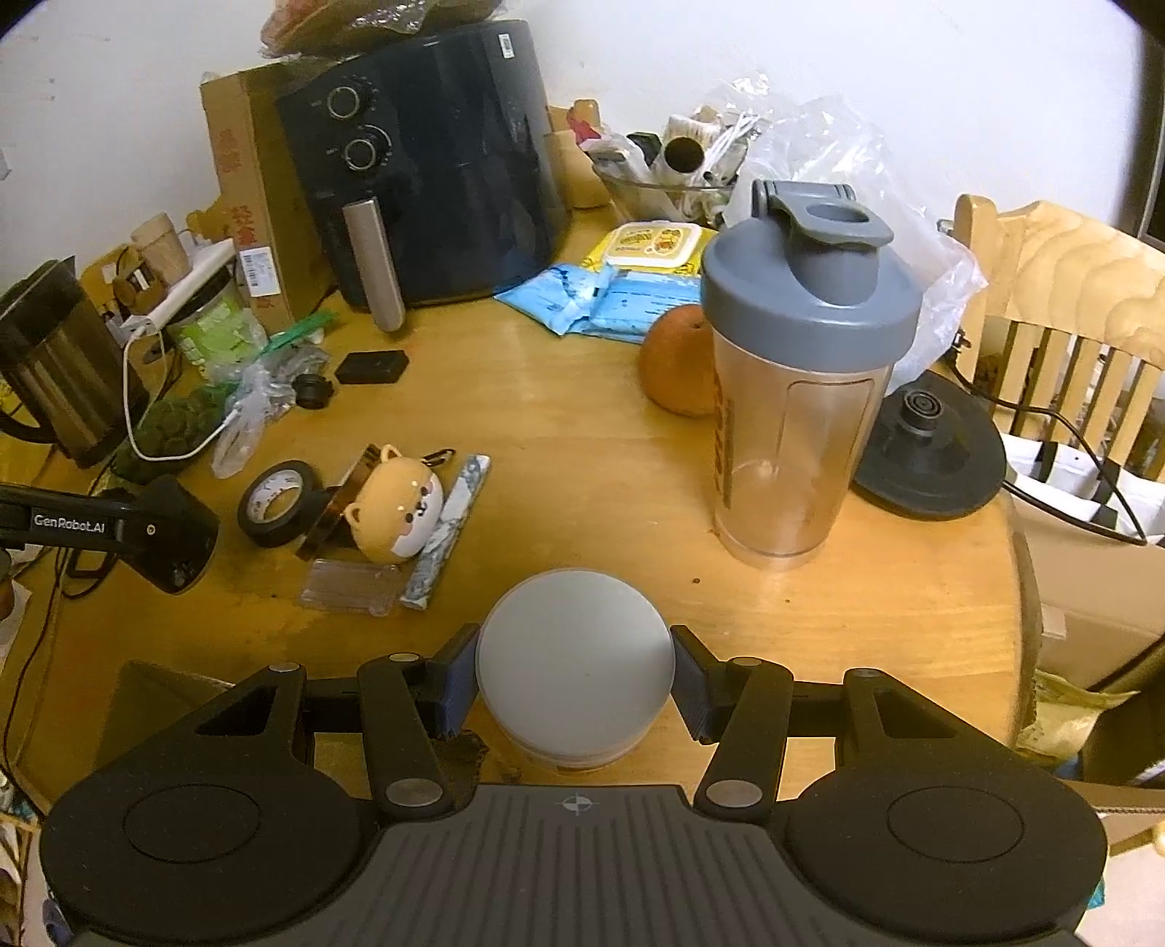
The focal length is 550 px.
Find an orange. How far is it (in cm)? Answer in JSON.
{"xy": [674, 365], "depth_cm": 34.9}
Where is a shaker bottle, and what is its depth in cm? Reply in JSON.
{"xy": [802, 379], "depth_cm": 18.7}
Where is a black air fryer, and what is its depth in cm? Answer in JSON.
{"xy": [437, 161], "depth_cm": 40.6}
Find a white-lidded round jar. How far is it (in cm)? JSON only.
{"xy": [576, 656], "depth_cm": 12.9}
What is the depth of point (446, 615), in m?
0.313
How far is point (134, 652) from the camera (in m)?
0.322
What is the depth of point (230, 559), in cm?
36.6
